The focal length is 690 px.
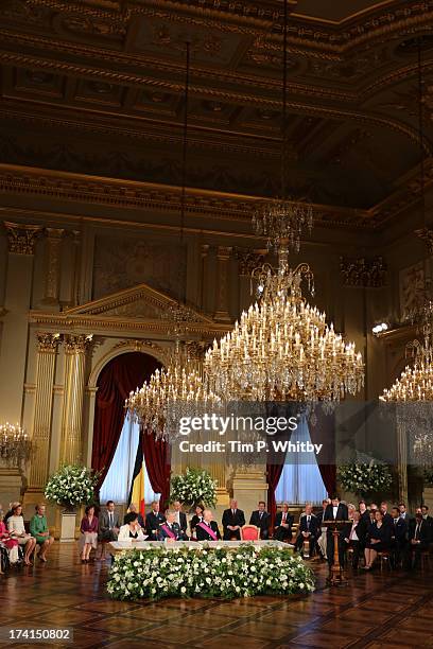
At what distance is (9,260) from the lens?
14.3m

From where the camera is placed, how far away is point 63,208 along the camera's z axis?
586 inches

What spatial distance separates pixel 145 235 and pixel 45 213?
2193 mm

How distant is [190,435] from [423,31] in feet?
28.9

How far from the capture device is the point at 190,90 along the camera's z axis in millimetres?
12117

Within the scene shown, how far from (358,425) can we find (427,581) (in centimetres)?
591

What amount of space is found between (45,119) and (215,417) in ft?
23.9

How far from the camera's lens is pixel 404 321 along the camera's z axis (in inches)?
590

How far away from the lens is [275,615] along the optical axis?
722cm

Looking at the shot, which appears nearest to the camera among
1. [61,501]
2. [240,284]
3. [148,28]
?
[148,28]

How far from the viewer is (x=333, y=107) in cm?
1251

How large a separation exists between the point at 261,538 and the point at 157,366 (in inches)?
184

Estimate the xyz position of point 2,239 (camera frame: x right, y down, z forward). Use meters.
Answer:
(-4.45, -1.78, 14.39)

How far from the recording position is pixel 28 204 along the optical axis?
1463 centimetres

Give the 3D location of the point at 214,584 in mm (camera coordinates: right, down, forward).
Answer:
(-19, 3084, 8195)

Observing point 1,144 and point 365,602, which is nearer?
point 365,602

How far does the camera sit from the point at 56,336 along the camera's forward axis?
14195mm

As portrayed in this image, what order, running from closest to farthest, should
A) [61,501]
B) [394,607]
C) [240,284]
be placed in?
[394,607], [61,501], [240,284]

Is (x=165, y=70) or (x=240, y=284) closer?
(x=165, y=70)

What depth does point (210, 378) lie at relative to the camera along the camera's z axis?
361 inches

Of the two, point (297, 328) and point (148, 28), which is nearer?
point (297, 328)

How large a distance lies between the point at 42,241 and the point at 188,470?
5.69 m

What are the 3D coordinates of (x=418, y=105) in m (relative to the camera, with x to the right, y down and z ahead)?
(3.62, -3.92, 12.40)
